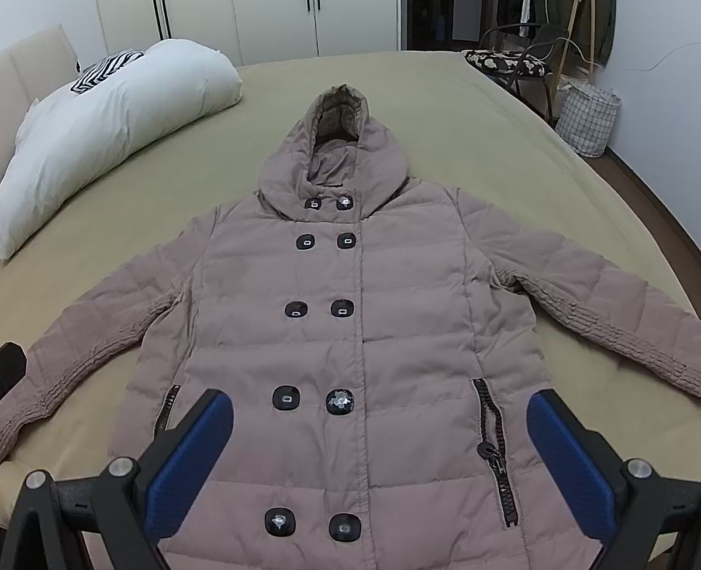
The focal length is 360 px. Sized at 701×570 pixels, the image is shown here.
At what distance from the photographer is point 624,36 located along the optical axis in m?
1.27

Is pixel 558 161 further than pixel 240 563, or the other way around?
pixel 558 161

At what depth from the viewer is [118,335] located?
373mm

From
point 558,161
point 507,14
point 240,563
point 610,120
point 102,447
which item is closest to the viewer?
point 240,563

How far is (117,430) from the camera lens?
11.38 inches

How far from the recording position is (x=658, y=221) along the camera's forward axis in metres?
1.29

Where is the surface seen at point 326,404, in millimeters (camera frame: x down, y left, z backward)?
(101, 21, -294)

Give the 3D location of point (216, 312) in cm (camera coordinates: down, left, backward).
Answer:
(3.1, 14.9, -37.8)

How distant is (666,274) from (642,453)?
29.9 centimetres

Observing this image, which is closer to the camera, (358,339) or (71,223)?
(358,339)

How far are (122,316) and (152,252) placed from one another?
0.392ft

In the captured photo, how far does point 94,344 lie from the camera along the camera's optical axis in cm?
36.6

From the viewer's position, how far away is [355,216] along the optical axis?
1.562 ft

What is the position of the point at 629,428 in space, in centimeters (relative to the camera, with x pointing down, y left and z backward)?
(14.3, -26.9, -25.3)

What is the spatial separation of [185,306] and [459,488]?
0.34 metres

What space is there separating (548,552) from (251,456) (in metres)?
0.25

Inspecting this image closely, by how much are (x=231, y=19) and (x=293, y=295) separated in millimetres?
2142

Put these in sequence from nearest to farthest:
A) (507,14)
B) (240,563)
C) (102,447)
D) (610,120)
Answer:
(240,563), (102,447), (610,120), (507,14)

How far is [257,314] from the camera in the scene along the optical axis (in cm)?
37.2

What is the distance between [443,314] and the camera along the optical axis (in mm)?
349

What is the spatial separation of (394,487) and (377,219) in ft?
1.08

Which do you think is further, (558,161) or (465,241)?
(558,161)

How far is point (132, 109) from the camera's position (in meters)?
0.72
